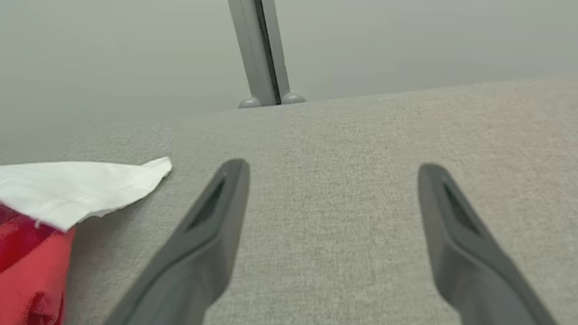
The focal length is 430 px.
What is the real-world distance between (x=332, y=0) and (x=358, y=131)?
339 mm

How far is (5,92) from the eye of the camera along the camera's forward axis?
28.91 inches

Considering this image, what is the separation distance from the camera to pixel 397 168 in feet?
0.877

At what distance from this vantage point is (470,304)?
7.4 centimetres

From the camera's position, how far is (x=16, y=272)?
19.2 cm

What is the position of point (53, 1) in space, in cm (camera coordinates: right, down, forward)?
(-33.4, -23.0, 64.0)

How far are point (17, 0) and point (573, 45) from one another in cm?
80.5

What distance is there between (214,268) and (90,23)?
67.0cm

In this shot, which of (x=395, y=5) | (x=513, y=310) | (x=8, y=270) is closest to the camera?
(x=513, y=310)

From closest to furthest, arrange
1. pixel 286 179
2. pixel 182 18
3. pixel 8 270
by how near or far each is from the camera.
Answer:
pixel 8 270 < pixel 286 179 < pixel 182 18

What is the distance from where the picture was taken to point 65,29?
662 mm

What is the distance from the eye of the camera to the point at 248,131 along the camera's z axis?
1.167ft

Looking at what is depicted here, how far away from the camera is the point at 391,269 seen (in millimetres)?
202

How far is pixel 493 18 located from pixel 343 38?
21.4cm

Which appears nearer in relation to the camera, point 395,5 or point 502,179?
point 502,179

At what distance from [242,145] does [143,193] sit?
8.0 cm

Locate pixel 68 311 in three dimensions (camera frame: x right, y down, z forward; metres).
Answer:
(-0.105, 0.071, 0.217)

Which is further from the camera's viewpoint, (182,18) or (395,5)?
(182,18)

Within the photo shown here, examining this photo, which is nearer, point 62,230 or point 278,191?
point 62,230

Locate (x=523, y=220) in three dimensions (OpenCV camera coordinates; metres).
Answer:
(0.122, 0.031, 0.211)

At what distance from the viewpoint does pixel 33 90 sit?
0.726m

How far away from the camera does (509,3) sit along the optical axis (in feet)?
1.834

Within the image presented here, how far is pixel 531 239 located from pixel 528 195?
0.035 metres
